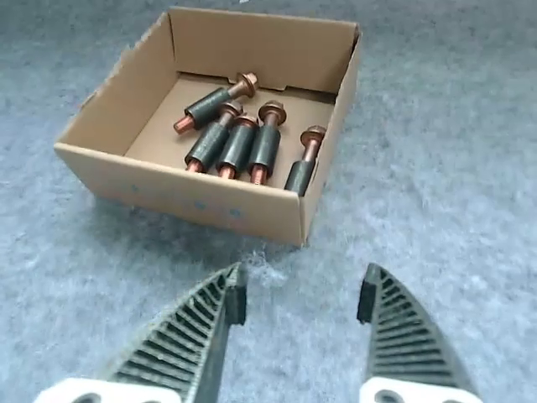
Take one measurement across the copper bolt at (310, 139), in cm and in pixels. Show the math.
Physical size ~ 2.5 cm
Opposite edges: (303, 159), (316, 125)
Size in pixels = sqrt((316 - 303)**2 + (159 - 125)**2) = 36 px
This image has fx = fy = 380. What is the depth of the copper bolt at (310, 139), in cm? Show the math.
Distance from the camera = focal length * physical size / size in pixels = 380 * 2.5 / 36 = 26.4 cm
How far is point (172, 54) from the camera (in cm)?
31.4
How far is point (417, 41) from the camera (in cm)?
32.9
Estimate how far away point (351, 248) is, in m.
0.223
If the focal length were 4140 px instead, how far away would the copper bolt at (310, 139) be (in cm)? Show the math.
Distance from the camera = focal length * physical size / size in pixels = 4140 * 2.5 / 36 = 287.5 cm
